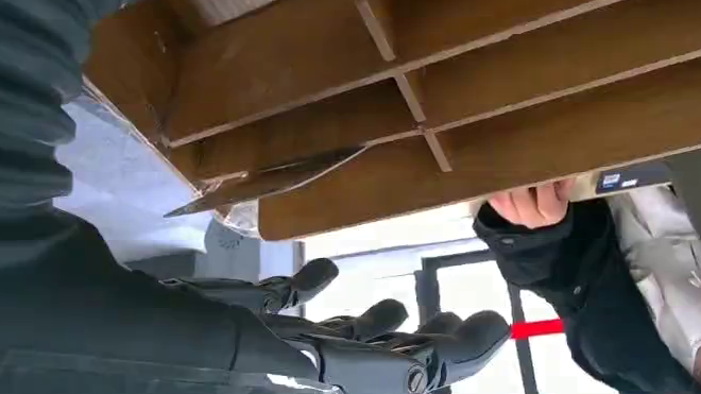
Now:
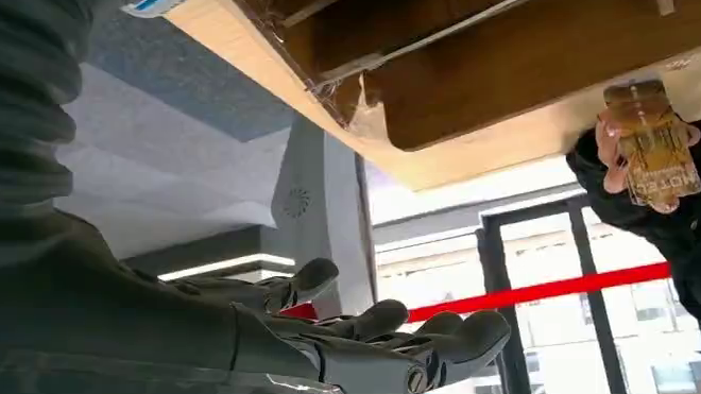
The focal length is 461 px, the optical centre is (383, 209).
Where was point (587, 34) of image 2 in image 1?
[402, 174]
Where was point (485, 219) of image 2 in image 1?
[424, 261]
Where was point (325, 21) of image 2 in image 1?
[210, 139]
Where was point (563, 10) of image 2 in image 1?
[389, 152]
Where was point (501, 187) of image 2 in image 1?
[440, 231]
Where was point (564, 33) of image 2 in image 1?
[387, 170]
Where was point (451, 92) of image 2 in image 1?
[308, 201]
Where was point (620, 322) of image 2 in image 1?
[544, 369]
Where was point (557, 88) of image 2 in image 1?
[377, 212]
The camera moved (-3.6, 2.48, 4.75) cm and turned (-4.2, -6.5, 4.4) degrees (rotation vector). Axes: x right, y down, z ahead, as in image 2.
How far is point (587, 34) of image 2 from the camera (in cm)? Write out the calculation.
Match in image 1: (402, 174)
Lens distortion: small
Corrected for the turn = (402, 174) rotated by (4.2, 6.5, -4.4) degrees = (451, 136)
Parallax in x = 451 - 587 = -136 px
Pixels from centre = 451 - 383 = 68 px
Depth = (focal length · move right - pixels from centre · move ahead) / parallax = (461 · (-3.6) - 68 · 4.75) / (-136) = (-1659.6 - 323) / (-136) = -1982.6 / (-136) = 14.6 cm
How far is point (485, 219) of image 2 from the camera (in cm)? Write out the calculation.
Match in image 1: (424, 261)
Lens distortion: small
Corrected for the turn = (424, 261) rotated by (4.2, 6.5, -4.4) degrees = (480, 222)
Parallax in x = 480 - 485 = -5 px, too small to triangulate
Estimated depth ≈ 350.6 cm
